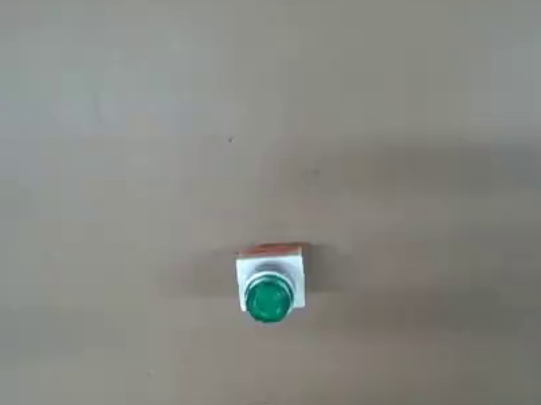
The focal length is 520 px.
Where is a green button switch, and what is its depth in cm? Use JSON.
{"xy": [269, 297], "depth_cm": 26.2}
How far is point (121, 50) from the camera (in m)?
0.297
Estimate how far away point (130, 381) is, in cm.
34.7
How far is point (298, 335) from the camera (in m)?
0.341
